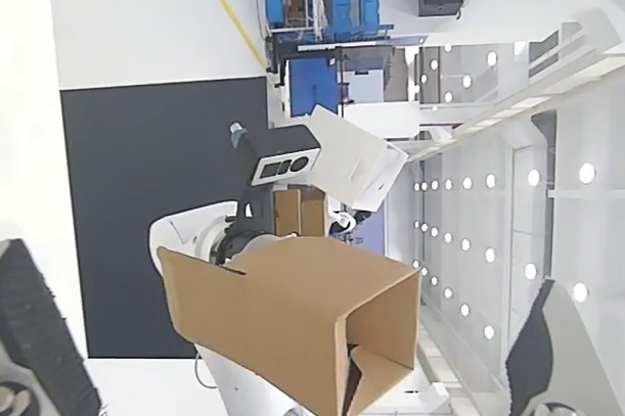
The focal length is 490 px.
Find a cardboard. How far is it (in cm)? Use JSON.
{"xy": [313, 316], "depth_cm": 26.9}
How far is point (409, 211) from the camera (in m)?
7.390
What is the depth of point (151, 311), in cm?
134.8
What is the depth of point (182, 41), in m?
3.268
